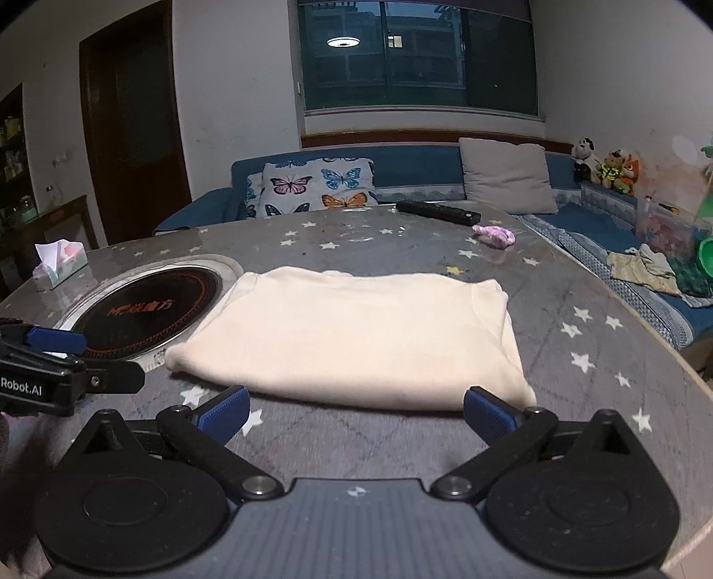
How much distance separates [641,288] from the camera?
892 millimetres

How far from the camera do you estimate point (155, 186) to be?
6.556ft

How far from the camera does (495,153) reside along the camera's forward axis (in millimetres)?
1686

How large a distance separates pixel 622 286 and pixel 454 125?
183.7 centimetres

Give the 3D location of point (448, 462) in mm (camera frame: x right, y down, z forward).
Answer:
(53, 88, 170)

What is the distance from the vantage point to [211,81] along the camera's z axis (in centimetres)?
157.5

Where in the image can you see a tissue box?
(60, 263)

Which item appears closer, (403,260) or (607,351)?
(607,351)

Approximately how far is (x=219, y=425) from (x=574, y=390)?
0.23 m

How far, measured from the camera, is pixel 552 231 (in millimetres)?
1391

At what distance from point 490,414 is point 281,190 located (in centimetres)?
163.0

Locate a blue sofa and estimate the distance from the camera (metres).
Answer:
(424, 164), 1.772 metres

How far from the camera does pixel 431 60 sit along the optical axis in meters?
2.10

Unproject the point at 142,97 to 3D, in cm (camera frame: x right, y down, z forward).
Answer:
(-158.2, -156.2, 169.6)

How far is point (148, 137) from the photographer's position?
185.1 cm

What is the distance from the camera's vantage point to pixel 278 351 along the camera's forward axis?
0.23 meters

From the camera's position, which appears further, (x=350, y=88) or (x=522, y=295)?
(x=350, y=88)

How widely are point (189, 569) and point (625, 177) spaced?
2.35 metres

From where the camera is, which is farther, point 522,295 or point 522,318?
point 522,295
